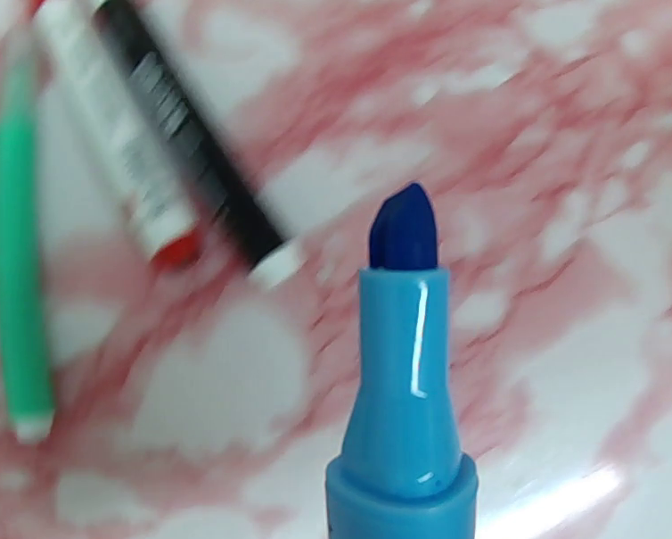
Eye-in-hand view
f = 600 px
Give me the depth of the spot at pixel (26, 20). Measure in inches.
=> 7.1 inches
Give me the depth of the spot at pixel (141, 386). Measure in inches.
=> 6.8 inches
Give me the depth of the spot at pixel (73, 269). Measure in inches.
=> 6.9 inches
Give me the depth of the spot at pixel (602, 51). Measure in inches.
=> 8.3 inches
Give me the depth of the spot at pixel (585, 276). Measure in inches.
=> 7.8 inches
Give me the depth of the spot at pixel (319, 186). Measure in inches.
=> 7.4 inches
